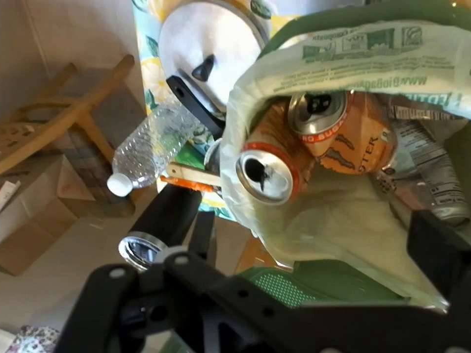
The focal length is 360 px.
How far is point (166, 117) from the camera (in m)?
0.53
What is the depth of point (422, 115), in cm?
37.4
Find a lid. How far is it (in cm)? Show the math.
Position in the image: (119, 183)
Opposite edges: (111, 175), (128, 193)
Size in the image = √((128 − 111)² + (193 − 175)²) = 25 px
True size ≈ 3.0 cm
Distance = focal length × true size / size in the image = 360 × 3.0 / 25 = 43.2 cm
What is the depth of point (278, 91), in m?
0.27
